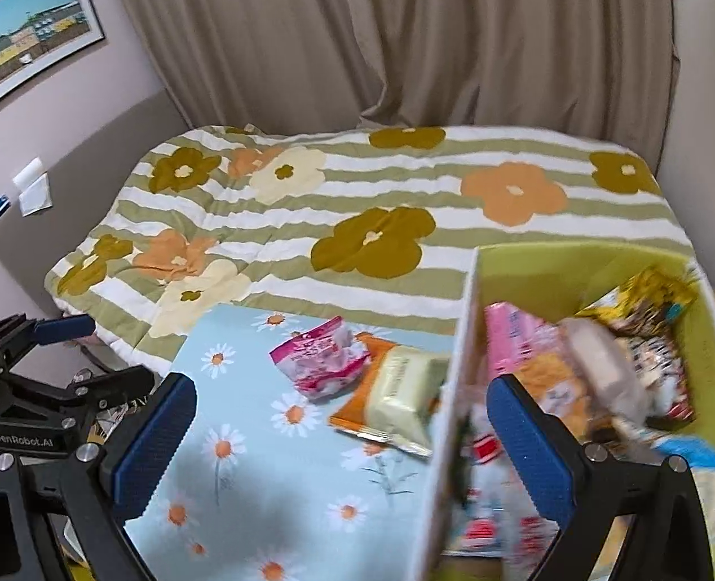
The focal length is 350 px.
Point 171,238 has a depth from the camera of 92.4 cm.
Point 505,483 has a depth from the camera of 19.9 cm.
Point 338,44 has a depth from the camera of 107.8 cm.
